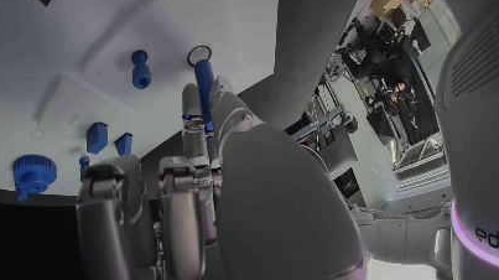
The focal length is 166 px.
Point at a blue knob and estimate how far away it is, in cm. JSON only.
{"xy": [140, 66], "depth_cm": 9.6}
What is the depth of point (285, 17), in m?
0.158
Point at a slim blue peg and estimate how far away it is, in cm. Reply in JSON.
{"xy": [203, 81], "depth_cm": 13.2}
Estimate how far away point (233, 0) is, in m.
0.112
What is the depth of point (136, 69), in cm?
9.4
